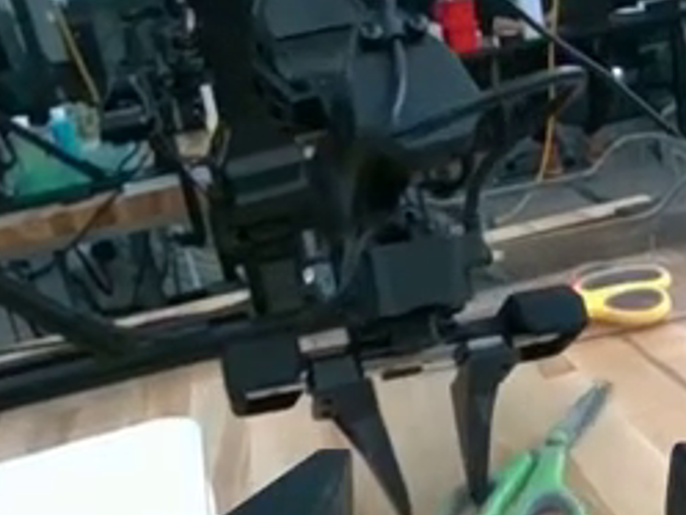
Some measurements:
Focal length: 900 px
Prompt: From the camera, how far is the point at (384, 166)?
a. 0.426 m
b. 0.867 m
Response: a.

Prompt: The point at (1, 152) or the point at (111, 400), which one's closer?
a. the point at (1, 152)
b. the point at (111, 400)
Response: b.

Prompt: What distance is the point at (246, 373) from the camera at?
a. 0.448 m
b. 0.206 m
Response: a.

